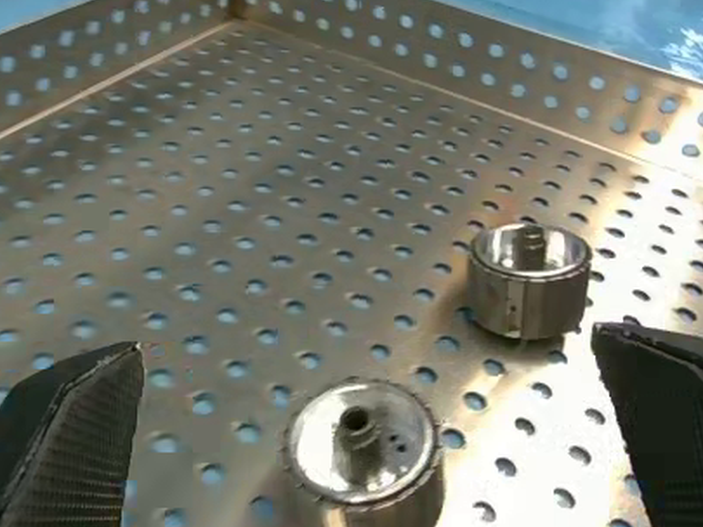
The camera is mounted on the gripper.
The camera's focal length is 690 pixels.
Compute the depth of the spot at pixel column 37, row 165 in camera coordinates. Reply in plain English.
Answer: Roughly 0.256 m from the viewpoint.
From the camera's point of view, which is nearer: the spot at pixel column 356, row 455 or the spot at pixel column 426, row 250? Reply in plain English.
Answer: I'd say the spot at pixel column 356, row 455.
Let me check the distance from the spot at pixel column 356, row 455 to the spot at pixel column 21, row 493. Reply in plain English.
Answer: About 0.099 m.
